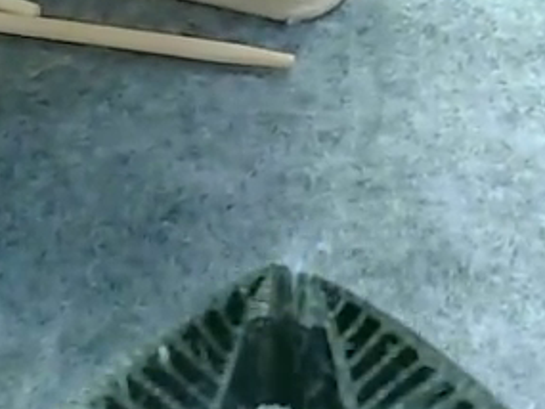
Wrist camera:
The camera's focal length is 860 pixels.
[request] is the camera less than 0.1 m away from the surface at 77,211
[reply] no
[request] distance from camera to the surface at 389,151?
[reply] 22.1 cm
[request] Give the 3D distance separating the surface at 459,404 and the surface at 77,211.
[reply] 13.5 cm
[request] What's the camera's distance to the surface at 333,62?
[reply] 23.5 cm
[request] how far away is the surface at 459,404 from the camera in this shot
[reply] 10.0 cm
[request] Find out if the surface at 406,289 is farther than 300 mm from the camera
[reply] no
